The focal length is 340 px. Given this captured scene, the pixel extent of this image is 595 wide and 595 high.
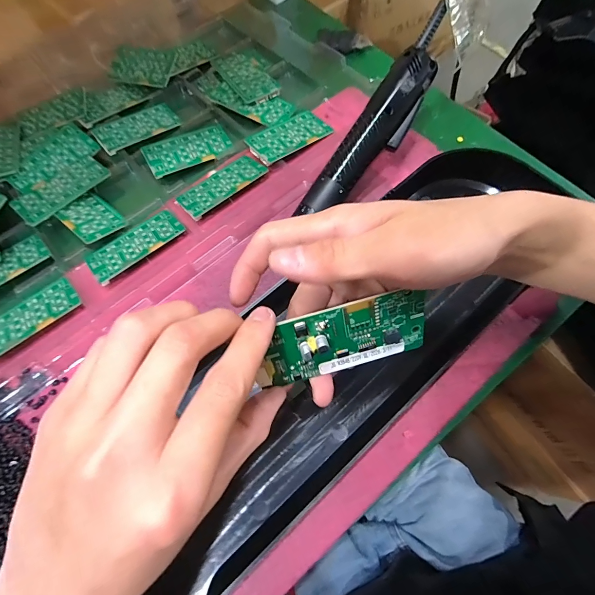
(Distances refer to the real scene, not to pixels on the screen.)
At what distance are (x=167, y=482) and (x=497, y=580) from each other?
356 millimetres

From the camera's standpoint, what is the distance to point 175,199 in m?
0.365

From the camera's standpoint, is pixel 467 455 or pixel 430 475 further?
pixel 467 455

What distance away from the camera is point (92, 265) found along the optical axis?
1.091ft

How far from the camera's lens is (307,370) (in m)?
0.191

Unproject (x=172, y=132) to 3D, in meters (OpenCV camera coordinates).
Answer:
(-0.145, -0.192, 0.399)

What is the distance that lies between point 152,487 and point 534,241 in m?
0.196

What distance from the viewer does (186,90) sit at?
429 millimetres

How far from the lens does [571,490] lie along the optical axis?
2.363ft

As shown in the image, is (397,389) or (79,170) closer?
(397,389)

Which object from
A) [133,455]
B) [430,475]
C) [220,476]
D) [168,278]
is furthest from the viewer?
[430,475]

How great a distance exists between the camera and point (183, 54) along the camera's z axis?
0.451 meters

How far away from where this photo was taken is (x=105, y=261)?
0.331 m

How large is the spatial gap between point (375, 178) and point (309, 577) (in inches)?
18.35

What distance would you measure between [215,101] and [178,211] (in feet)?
0.488

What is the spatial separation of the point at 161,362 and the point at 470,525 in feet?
1.338

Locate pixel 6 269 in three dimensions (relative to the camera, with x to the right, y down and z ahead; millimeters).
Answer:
(-282, -27, 332)

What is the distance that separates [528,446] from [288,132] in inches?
32.66

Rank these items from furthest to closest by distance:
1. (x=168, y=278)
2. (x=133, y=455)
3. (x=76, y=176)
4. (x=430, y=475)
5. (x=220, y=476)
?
(x=430, y=475) → (x=76, y=176) → (x=168, y=278) → (x=220, y=476) → (x=133, y=455)

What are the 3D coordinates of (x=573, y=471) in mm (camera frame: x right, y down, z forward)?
(539, 339, 670)

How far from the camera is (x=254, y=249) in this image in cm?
18.6

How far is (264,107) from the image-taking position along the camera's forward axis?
1.336ft

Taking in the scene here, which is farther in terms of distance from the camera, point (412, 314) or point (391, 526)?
point (391, 526)
